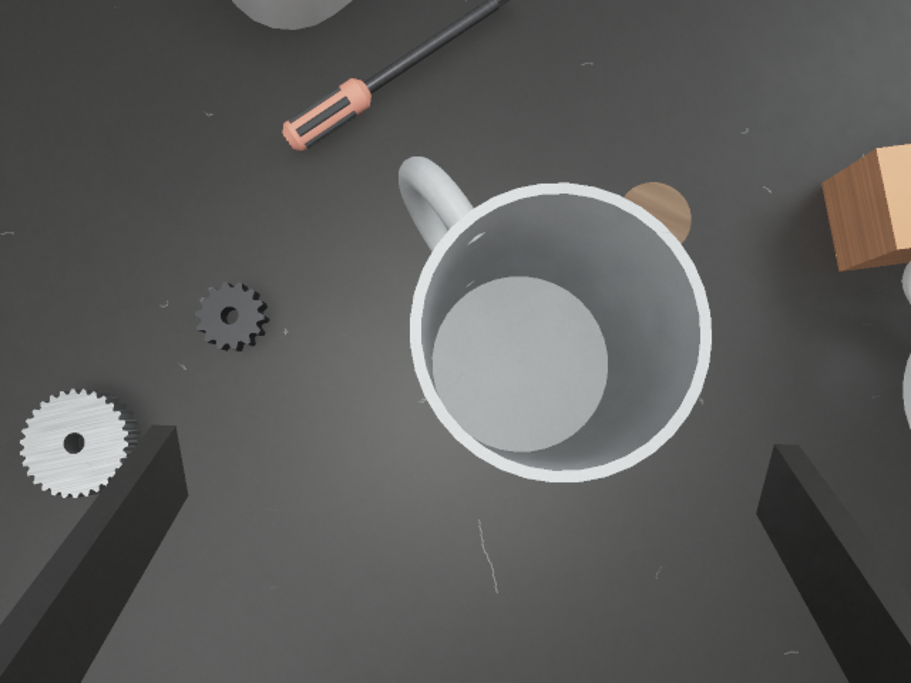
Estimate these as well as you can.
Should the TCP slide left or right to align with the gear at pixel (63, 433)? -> Left.
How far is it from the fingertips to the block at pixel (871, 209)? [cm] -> Approx. 23.7 cm.
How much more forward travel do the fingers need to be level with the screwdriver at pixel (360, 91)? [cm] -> Approx. 21.5 cm.
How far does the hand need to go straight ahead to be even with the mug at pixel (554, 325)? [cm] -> Approx. 17.2 cm.
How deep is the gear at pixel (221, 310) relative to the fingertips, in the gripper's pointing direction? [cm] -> Approx. 16.7 cm.
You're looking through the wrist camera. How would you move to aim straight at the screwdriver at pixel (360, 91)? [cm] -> 4.8 cm to the left / 3.8 cm up.
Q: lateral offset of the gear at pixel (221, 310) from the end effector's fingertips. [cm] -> 10.4 cm to the left.
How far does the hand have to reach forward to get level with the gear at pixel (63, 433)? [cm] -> Approx. 13.6 cm.
